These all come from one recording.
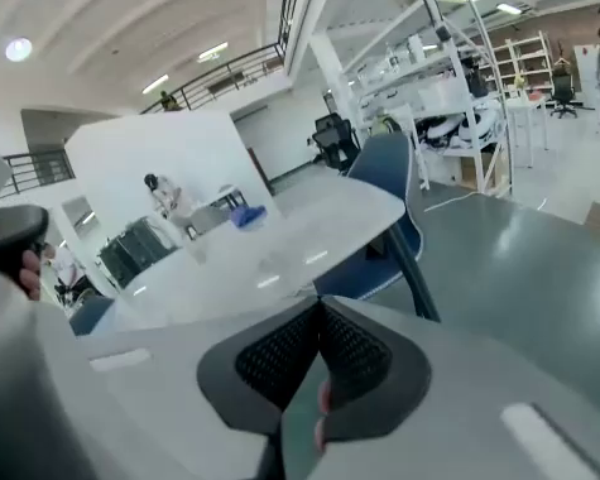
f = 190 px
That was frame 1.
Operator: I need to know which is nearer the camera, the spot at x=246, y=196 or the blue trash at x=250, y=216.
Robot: The blue trash at x=250, y=216.
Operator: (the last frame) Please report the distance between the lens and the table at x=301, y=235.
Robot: 0.43 m.
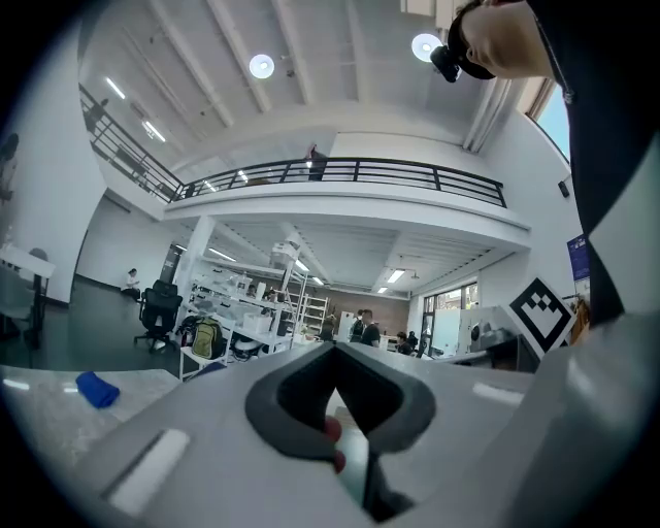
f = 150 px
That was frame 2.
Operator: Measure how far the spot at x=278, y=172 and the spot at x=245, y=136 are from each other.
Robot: 2.11 m.
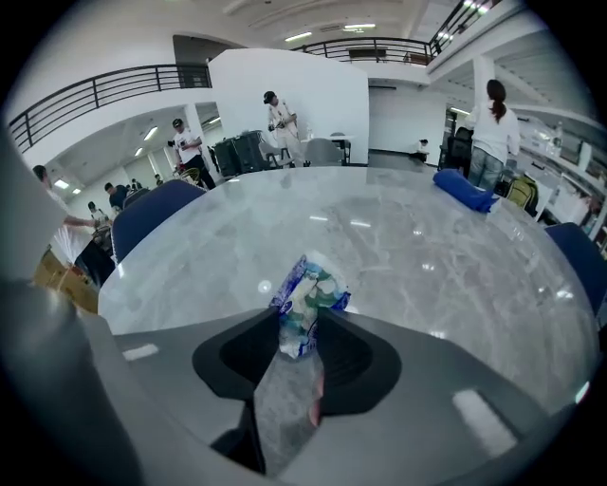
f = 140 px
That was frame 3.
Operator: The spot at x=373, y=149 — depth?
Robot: 4.17 m.
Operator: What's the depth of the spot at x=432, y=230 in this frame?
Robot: 0.16 m.
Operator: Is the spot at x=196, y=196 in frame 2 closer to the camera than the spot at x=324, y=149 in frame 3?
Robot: No.
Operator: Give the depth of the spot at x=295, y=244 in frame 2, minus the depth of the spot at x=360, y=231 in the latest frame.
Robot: 1.88 m.
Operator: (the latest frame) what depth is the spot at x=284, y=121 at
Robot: 1.99 m.
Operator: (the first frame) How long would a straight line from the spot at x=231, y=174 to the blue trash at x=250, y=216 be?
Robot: 3.19 m.
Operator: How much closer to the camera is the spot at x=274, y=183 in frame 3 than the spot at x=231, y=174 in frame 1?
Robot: 3.07 m.
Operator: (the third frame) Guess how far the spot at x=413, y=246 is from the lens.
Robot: 0.15 m.
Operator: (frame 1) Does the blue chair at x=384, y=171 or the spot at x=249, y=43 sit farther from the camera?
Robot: The spot at x=249, y=43.
